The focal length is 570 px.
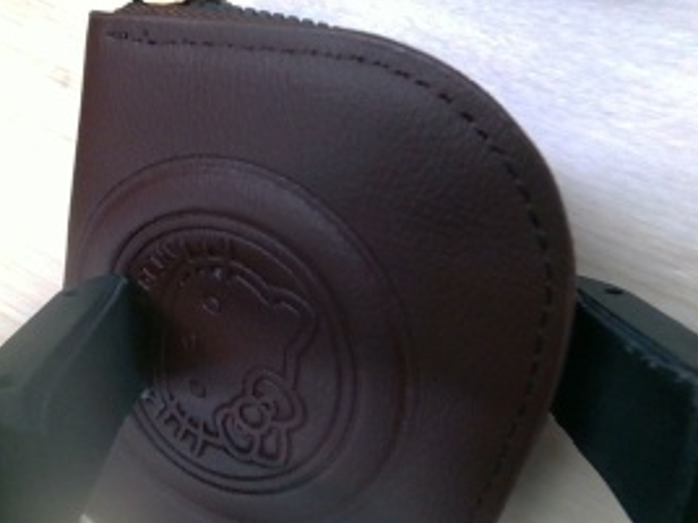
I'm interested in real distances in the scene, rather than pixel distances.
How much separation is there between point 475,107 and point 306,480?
5.3cm

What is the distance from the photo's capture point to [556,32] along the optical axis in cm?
10.2

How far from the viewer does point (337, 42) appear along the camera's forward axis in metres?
0.067

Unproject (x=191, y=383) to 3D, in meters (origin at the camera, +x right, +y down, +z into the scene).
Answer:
(-0.024, 0.018, 0.082)

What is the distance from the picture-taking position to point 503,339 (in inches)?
2.63

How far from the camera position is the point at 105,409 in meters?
0.076

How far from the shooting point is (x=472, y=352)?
0.068m

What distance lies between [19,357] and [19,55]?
0.102m

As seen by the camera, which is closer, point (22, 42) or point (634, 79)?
point (634, 79)

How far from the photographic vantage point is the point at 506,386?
0.222 ft

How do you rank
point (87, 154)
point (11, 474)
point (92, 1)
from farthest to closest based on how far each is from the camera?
1. point (92, 1)
2. point (87, 154)
3. point (11, 474)

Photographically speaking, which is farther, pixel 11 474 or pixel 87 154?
pixel 87 154

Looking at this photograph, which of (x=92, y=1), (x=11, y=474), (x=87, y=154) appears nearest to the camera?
(x=11, y=474)

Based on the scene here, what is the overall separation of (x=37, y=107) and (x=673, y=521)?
148mm

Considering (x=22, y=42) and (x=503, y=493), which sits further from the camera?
(x=22, y=42)

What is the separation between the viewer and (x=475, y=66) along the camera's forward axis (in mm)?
106

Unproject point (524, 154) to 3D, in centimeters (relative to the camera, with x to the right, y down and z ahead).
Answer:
(1.8, -1.1, 6.3)

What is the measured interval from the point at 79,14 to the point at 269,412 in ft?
0.352

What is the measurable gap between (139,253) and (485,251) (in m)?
0.050

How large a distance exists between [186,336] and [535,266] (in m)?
0.048

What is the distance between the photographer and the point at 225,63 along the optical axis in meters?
0.071

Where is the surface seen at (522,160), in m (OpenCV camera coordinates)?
(0.018, -0.011, 0.063)

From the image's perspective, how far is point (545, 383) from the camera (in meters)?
0.067
